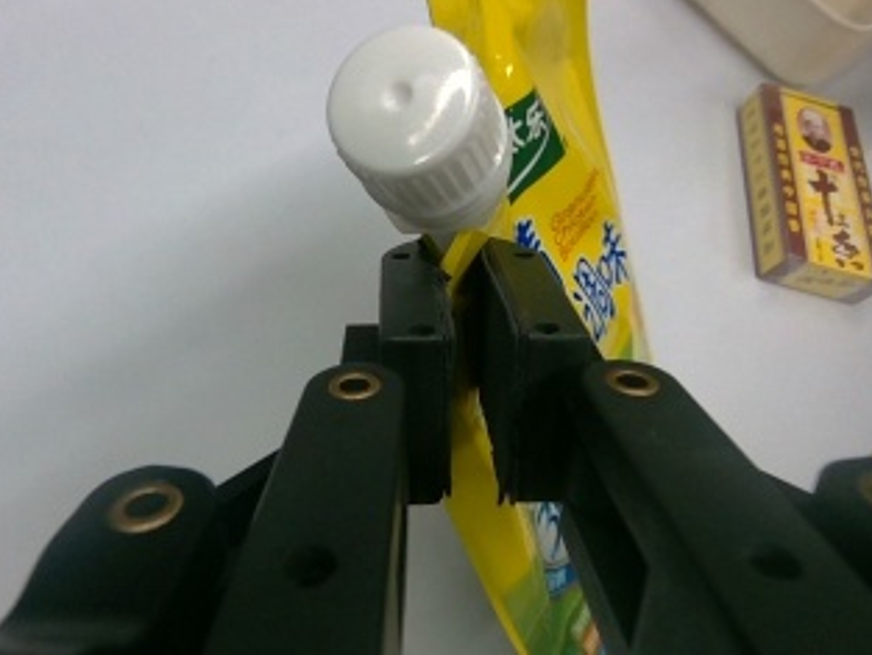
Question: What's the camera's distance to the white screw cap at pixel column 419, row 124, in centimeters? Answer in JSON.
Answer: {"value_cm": 9.0}

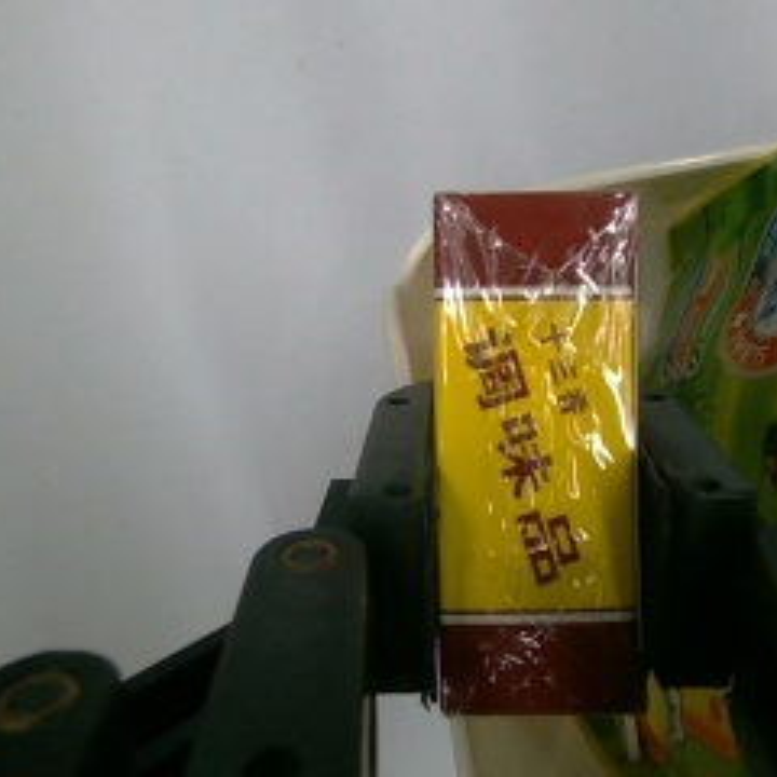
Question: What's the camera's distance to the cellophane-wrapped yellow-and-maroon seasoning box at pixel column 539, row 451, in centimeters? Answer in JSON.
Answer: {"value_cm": 8.4}

